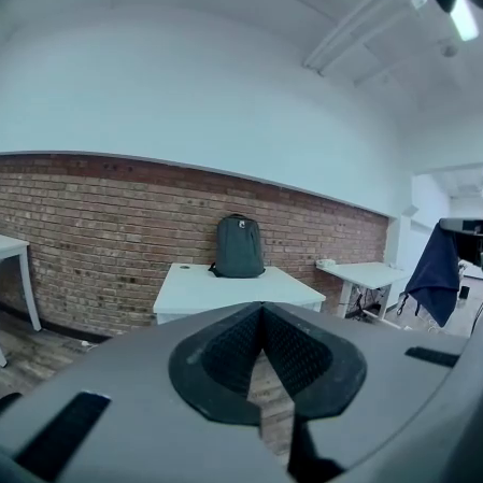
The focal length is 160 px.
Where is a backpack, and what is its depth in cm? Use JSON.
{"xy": [239, 246], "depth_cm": 95.7}
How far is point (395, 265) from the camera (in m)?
1.528
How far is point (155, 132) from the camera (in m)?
0.827
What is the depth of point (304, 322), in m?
0.078
